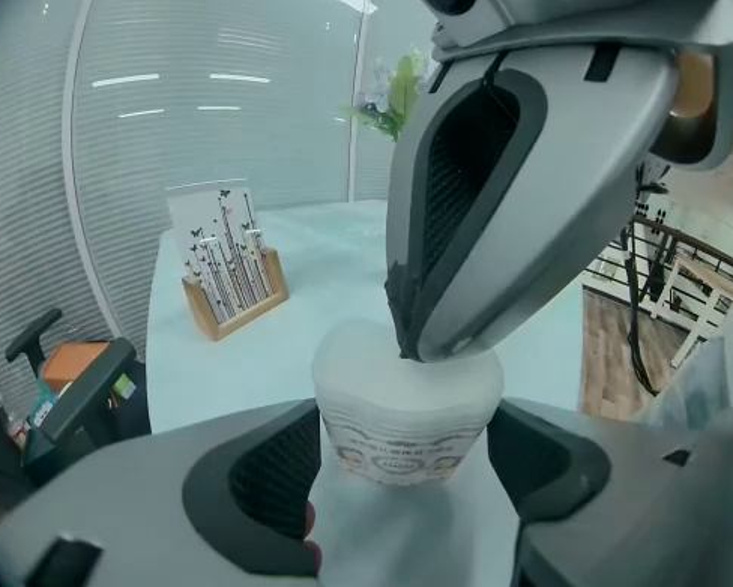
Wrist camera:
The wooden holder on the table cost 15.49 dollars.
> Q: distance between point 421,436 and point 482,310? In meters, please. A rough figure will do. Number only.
0.05
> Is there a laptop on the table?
No, there is no laptop on the table.
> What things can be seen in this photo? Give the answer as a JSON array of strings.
["gripper jaws", "white container with printed label", "table", "picture in wooden holder", "plant with green leaves", "chair armrests", "orange box", "window blinds", "railing", "wooden floor"]
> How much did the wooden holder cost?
15.49 dollars
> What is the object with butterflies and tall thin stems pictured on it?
It is a card or picture standing in a wooden holder.
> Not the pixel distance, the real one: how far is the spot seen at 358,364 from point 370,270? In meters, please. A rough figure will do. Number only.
0.30
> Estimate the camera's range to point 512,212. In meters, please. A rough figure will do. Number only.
0.05
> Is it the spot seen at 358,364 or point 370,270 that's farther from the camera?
point 370,270
